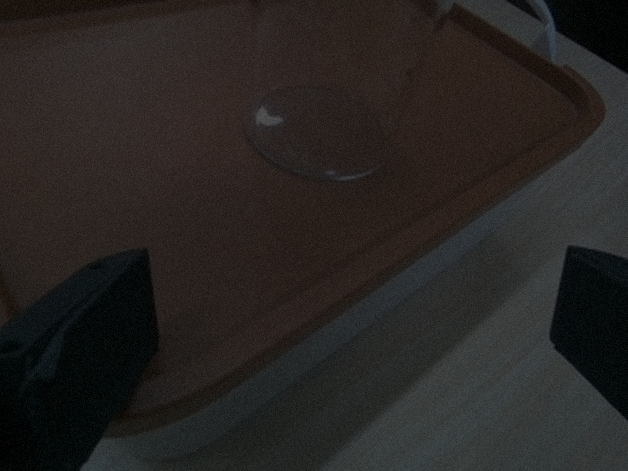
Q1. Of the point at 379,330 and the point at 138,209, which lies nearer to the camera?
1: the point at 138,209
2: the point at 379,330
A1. 1

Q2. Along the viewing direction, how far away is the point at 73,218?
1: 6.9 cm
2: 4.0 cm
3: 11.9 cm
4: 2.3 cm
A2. 3

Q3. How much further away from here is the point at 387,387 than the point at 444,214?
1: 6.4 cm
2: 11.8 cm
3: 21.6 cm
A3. 1

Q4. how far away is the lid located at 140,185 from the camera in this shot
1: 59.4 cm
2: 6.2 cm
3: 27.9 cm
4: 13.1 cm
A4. 4

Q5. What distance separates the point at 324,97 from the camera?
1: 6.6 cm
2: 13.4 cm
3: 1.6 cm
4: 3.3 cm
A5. 2

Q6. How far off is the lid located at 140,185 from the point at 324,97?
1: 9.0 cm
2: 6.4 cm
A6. 2

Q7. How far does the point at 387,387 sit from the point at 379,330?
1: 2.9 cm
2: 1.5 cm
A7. 1

